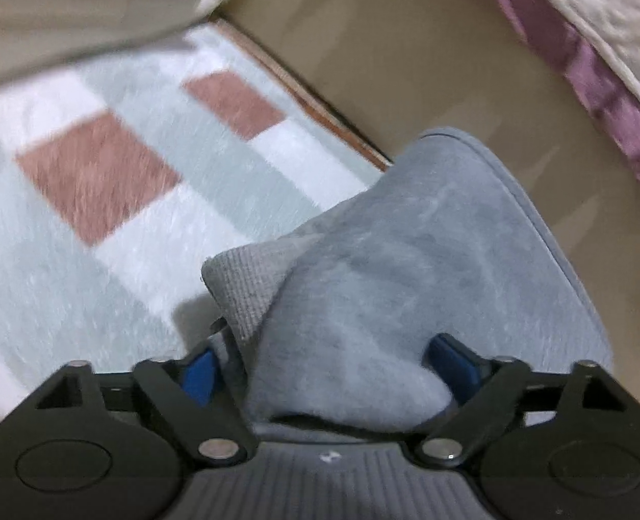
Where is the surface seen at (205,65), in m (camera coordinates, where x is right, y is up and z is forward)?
(-0.093, 0.155, 0.267)

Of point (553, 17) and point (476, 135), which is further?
point (476, 135)

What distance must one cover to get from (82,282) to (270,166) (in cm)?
14.6

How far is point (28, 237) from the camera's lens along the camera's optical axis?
0.128m

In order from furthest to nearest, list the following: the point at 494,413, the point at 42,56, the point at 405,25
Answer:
1. the point at 405,25
2. the point at 42,56
3. the point at 494,413

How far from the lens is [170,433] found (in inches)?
2.64

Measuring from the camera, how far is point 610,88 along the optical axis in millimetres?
222

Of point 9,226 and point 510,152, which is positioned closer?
point 9,226

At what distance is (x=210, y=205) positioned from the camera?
0.199m

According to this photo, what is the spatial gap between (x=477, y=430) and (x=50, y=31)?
0.263 metres

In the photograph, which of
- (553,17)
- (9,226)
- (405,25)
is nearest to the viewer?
(9,226)

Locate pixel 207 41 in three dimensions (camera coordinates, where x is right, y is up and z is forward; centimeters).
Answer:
(-10.1, 19.4, 28.8)

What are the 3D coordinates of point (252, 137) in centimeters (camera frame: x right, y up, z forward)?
(-4.7, 8.4, 25.1)

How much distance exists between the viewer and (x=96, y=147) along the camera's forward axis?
0.171 m

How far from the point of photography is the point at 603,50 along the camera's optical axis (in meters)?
0.206

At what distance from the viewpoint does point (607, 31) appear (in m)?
0.195

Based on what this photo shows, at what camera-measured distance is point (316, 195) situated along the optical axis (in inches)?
10.11

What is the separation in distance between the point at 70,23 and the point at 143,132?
0.091 metres

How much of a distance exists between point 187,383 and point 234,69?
274 millimetres

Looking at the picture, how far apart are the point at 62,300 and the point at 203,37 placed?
0.270 meters

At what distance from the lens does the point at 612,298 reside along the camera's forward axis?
32.1 cm

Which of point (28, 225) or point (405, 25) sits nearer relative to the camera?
point (28, 225)

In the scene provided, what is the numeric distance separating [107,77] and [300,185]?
0.501 ft
